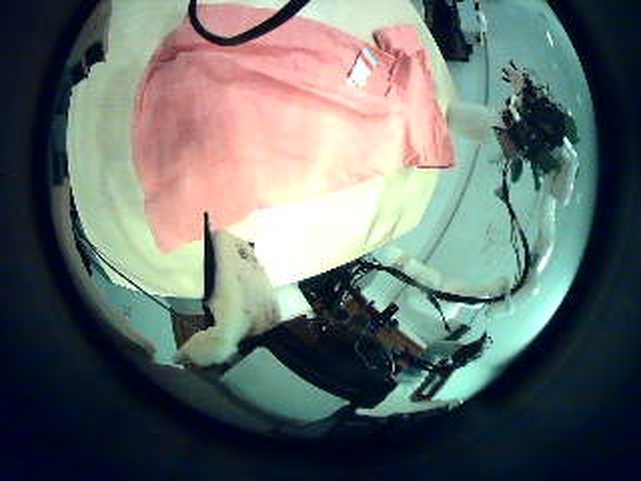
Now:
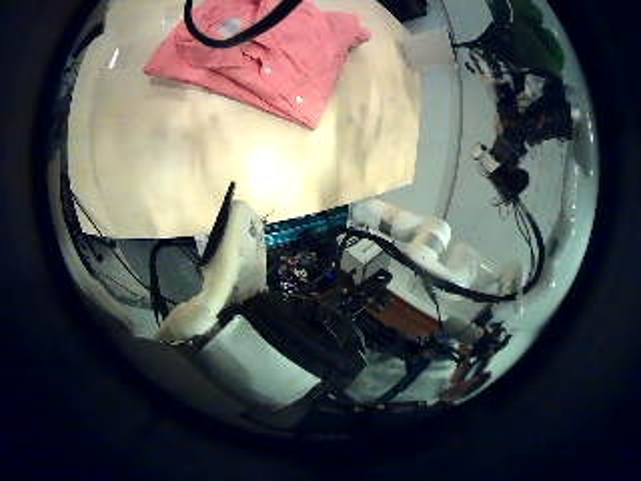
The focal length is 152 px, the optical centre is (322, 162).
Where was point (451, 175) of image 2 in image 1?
[448, 218]
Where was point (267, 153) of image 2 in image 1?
[340, 228]
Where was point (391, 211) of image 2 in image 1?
[403, 258]
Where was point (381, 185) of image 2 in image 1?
[398, 232]
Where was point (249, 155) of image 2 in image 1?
[328, 232]
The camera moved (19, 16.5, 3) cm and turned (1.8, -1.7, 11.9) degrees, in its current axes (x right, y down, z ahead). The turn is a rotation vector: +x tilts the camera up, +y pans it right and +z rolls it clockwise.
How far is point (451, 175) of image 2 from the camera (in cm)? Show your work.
Same point in image 1: (448, 218)
Lens distortion: too large to triangulate
Estimated depth ≈ 86.4 cm
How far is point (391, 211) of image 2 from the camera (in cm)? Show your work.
Same point in image 1: (403, 258)
Lens distortion: too large to triangulate
Estimated depth ≈ 42.9 cm
